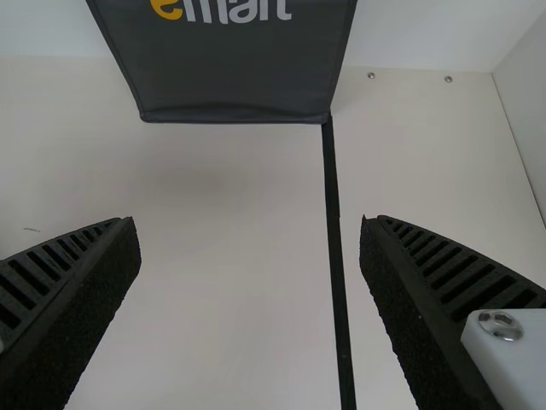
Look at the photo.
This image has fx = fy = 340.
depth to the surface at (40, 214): 18 inches
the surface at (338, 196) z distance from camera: 19 inches
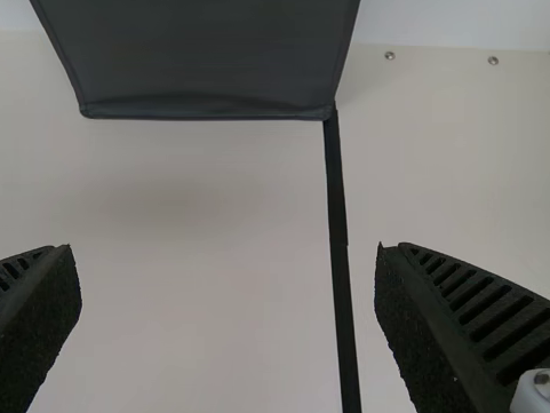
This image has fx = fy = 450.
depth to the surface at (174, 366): 16 inches
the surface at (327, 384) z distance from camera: 16 inches
